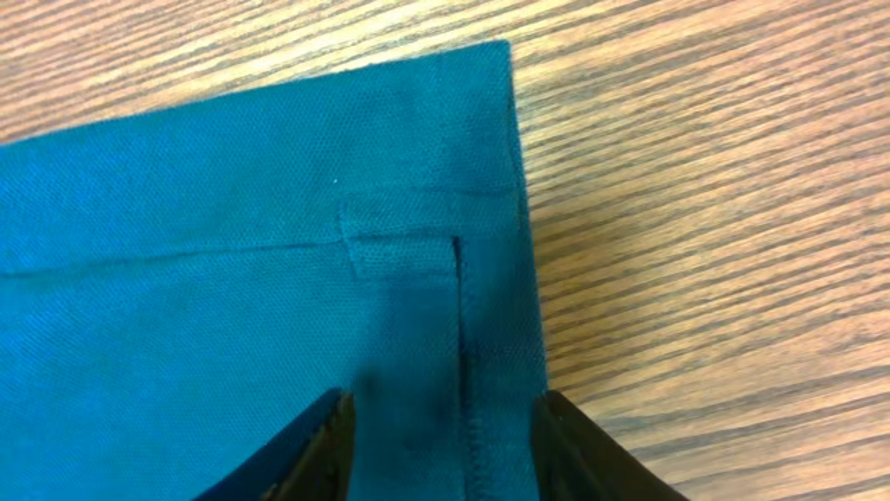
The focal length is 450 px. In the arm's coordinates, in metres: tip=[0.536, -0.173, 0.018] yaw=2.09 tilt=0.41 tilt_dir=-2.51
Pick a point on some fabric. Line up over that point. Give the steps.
Fabric: at (267, 242)
Where the gripper would land: (443, 392)
Gap right in the image ≈ -0.043 m
Gap up in the image ≈ 0.035 m
Image right, in the arm's axes = (cos(yaw), sin(yaw)) = (cos(2.09), sin(2.09)) = (-0.496, 0.868)
Image up, in the arm's axes = (-sin(yaw), cos(yaw)) = (-0.868, -0.496)
Move = gap right × image right + gap up × image up = -0.043 × (-0.496, 0.868) + 0.035 × (-0.868, -0.496) = (-0.009, -0.055) m
Target = tip + move = (0.536, -0.173) + (-0.009, -0.055) = (0.527, -0.228) m
Length of the move = √((-0.009)² + (-0.055)²) = 0.056 m
Lined up before the move (within 0.02 m)? 0.056 ≥ 0.02, so no
